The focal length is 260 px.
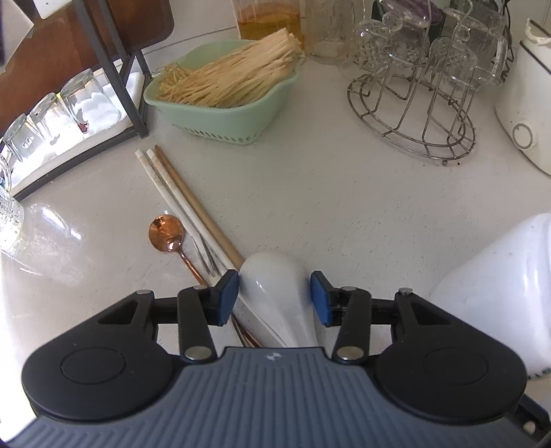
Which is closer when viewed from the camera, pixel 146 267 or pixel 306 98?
pixel 146 267

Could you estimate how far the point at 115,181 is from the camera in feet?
0.795

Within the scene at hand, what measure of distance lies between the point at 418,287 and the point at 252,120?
0.186m

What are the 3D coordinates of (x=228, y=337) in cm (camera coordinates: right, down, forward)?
(-3.2, 8.3, 16.4)

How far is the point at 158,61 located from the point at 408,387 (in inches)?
18.79

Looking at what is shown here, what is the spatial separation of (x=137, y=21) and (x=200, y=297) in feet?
1.071

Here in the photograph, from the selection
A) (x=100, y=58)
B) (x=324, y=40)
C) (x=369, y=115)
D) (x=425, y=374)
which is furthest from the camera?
(x=324, y=40)

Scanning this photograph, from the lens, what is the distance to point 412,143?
23.8 centimetres

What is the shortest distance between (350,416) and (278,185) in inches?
7.74

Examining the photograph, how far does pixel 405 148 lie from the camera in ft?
0.757

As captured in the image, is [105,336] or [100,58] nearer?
[105,336]

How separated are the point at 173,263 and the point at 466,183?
28.9 centimetres

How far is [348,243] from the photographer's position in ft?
0.632

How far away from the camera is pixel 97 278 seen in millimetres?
190

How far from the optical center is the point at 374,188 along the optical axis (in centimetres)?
21.4

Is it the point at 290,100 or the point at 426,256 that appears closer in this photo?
the point at 426,256

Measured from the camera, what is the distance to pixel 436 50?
214 mm

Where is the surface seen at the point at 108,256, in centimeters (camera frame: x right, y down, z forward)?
(-15.1, 3.6, 20.0)

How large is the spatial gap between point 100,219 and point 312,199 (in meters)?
0.209

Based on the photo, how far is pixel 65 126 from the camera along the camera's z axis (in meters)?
0.261

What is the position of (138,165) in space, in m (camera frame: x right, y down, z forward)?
(-0.146, -0.056, 0.249)

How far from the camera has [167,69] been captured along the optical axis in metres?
0.231

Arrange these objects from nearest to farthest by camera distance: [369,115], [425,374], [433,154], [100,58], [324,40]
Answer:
[425,374], [100,58], [433,154], [369,115], [324,40]
